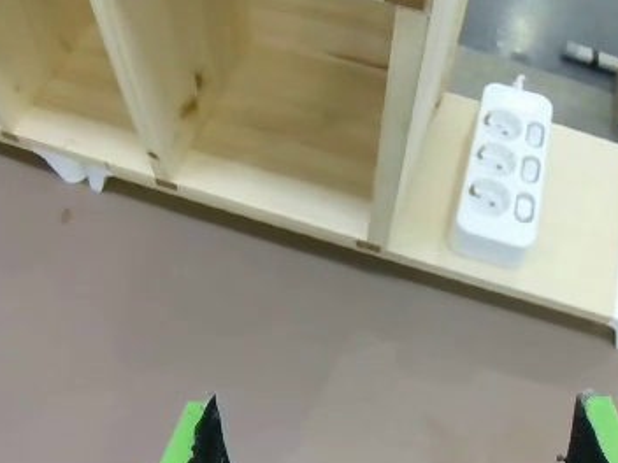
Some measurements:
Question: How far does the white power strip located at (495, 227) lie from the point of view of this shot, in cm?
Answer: About 51.9 cm.

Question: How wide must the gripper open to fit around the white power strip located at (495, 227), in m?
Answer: About 0.069 m.

